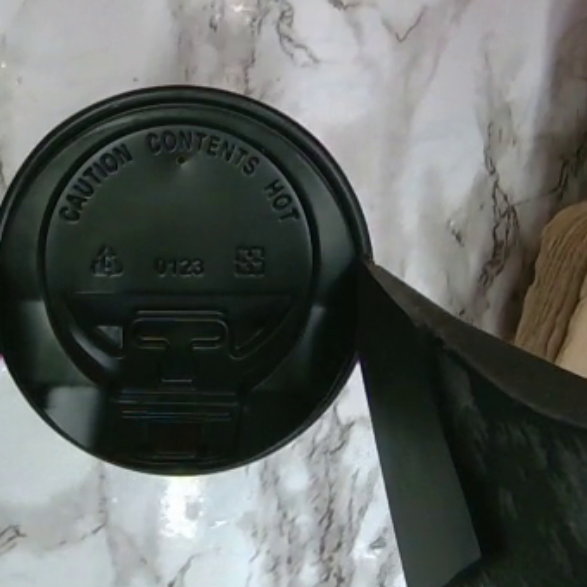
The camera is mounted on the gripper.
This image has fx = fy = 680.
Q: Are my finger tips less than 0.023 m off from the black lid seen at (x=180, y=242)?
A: yes
